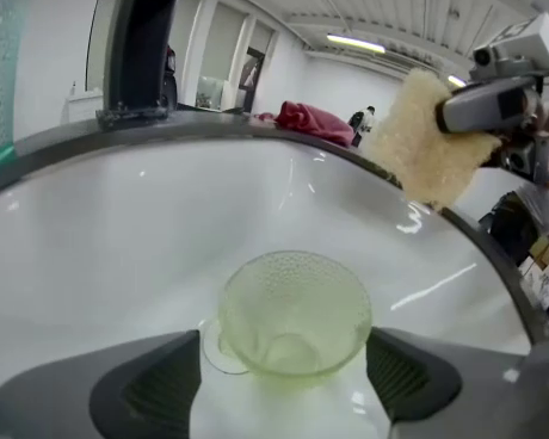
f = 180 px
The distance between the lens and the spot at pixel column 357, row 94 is 382 centimetres.
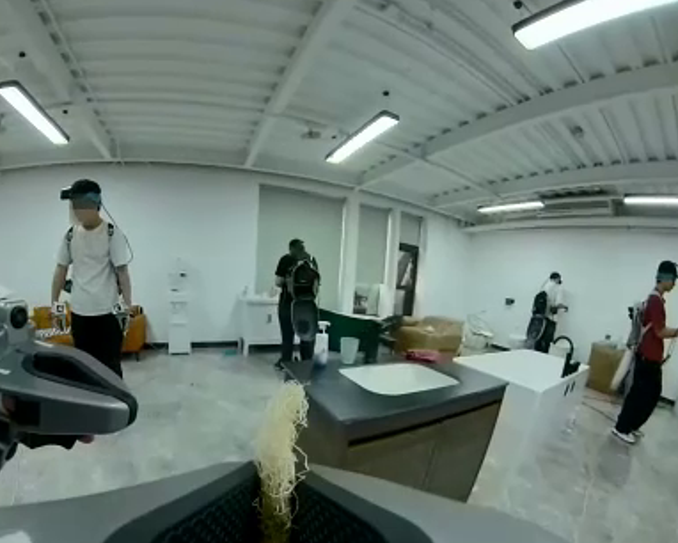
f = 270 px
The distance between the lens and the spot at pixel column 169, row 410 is 166 centimetres.
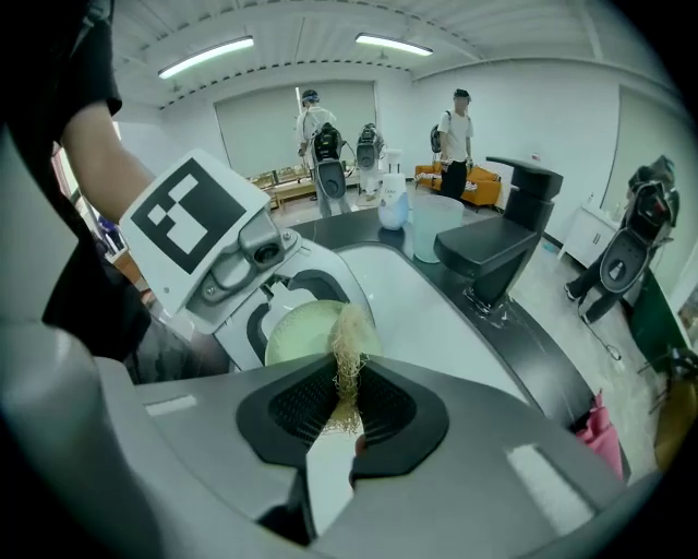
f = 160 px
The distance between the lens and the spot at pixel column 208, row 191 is 8 centimetres.
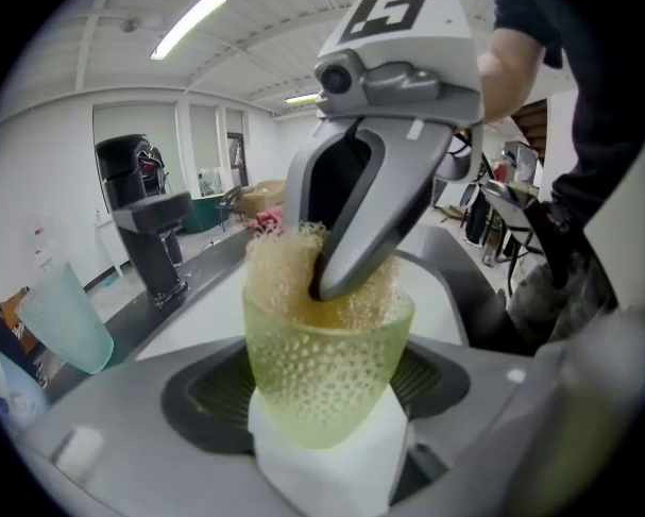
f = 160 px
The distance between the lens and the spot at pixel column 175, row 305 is 15 centimetres.
